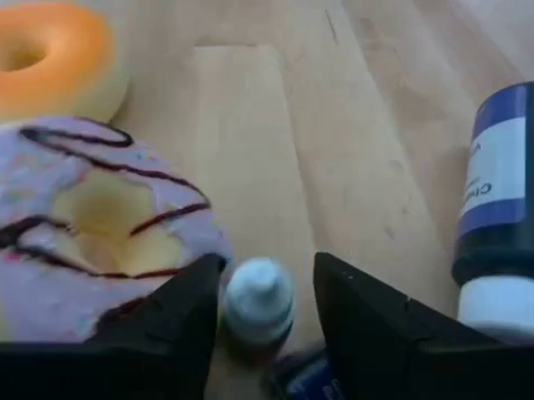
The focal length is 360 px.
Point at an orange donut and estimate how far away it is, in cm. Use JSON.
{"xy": [29, 60], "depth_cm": 15.4}
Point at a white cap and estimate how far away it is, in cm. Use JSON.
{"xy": [259, 288], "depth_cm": 9.1}
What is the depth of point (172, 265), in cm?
9.3
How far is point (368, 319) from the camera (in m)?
0.073
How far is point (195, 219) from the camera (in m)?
0.100
